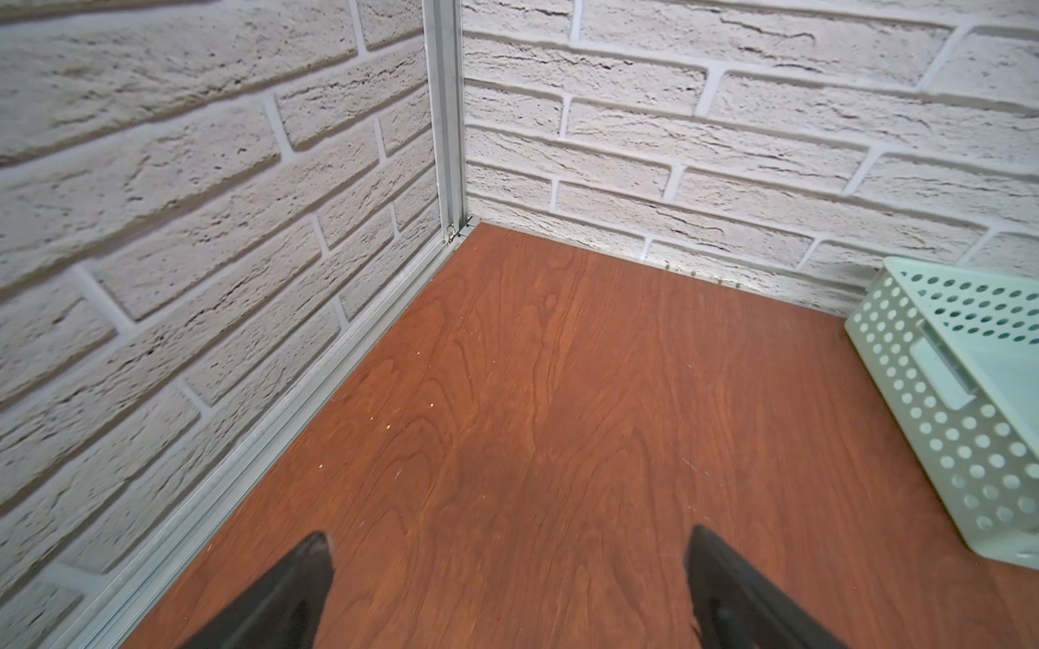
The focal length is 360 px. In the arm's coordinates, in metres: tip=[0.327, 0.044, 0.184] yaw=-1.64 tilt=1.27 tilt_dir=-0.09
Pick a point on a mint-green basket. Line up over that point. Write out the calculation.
Mint-green basket: pixel (943, 352)
Where the gripper would land: (496, 646)
Error right in the picture ≈ 0.362 m
Error up in the picture ≈ 0.169 m
Picture right, in the arm's axes = (cos(yaw), sin(yaw)) = (cos(-1.64), sin(-1.64)) = (-0.069, -0.998)
Picture up, in the arm's axes = (-sin(yaw), cos(yaw)) = (0.998, -0.069)
Move = error right · picture right + error up · picture up = 0.362 · (-0.069, -0.998) + 0.169 · (0.998, -0.069) = (0.144, -0.373) m
Goal = tip + move = (0.327, 0.044) + (0.144, -0.373) = (0.471, -0.329) m
Length of the move = √(0.144² + (-0.373)²) = 0.400 m
Lined up before the move (within 0.02 m)? 0.400 ≥ 0.02, so no
